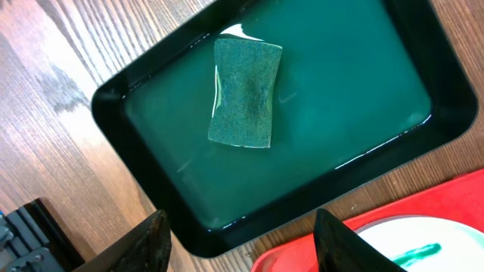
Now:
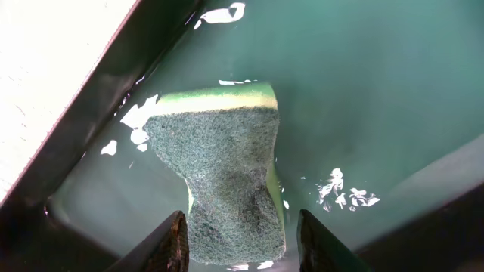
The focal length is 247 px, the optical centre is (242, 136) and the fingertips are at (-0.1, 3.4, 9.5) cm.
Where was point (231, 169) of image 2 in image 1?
[250, 78]
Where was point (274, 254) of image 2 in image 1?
[262, 143]
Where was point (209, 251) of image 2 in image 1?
[223, 133]
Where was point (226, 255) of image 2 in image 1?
[233, 136]
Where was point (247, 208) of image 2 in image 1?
[252, 109]
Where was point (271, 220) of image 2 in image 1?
[264, 121]
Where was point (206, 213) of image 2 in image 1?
[232, 102]
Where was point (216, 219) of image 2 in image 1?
[234, 109]
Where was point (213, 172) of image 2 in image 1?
[241, 74]
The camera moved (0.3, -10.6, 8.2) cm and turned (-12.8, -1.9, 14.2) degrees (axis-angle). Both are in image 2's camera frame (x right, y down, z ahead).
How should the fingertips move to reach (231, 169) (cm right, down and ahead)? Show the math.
Same point in image 1: (250, 78)
Lens distortion: small
Without the rotation = (250, 78) rotated by (12.8, 1.9, -14.2) degrees = (236, 15)
Shift in y = 15 - 169 = -154 px
Pixels from centre = 15 - 136 = -121 px
Depth = (focal length × move down - pixels from centre × move ahead) / shift = (247 × (-10.6) - (-121) × 8.2) / (-154) = (-2618.2 - (-992.2)) / (-154) = -1626 / (-154) = 10.6 cm
Right of the camera = (x - centre x) × depth / focal length = (231 - 242) × 10.6 / 247 = -0.5 cm
Down from the camera = (y - centre y) × depth / focal length = (169 - 136) × 10.6 / 247 = 1.4 cm
From the fingertips = (right, down, depth) - fingertips = (-0.5, 1.4, 10.6) - (-0.1, 3.4, 9.5) = (-0.4, -2.0, 1.1) cm
If I closed now, would that point be between the fingertips? no
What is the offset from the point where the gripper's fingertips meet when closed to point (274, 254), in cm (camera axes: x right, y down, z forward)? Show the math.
Same point in image 1: (262, 143)
Lens distortion: small
Without the rotation = (262, 143) rotated by (12.8, 1.9, -14.2) degrees = (265, 81)
Shift in y = 81 - 254 = -173 px
Pixels from centre = 81 - 136 = -55 px
Depth = (focal length × move down - pixels from centre × move ahead) / shift = (247 × (-10.6) - (-55) × 8.2) / (-173) = (-2618.2 - (-451)) / (-173) = -2167.2 / (-173) = 12.5 cm
Right of the camera = (x - centre x) × depth / focal length = (274 - 242) × 12.5 / 247 = 1.6 cm
Down from the camera = (y - centre y) × depth / focal length = (254 - 136) × 12.5 / 247 = 6.0 cm
From the fingertips = (right, down, depth) - fingertips = (1.6, 6.0, 12.5) - (-0.1, 3.4, 9.5) = (1.7, 2.6, 3.0) cm
If I closed now, would that point be between the fingertips? no
